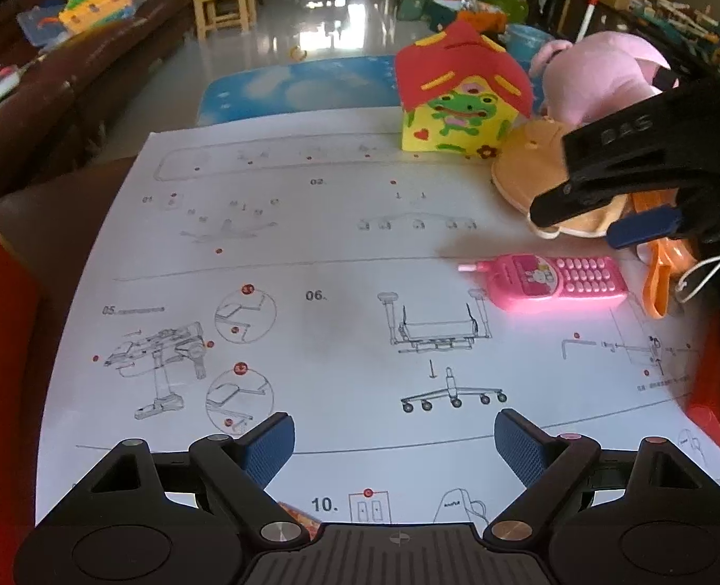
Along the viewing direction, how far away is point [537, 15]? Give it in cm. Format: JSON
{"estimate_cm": 190.8}
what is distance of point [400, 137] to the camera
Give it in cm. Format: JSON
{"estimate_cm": 31.2}
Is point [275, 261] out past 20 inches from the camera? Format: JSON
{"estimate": false}
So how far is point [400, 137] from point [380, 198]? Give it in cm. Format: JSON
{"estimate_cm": 8.4}
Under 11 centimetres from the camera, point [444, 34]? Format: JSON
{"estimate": false}
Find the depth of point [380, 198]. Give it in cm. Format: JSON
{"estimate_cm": 26.4}
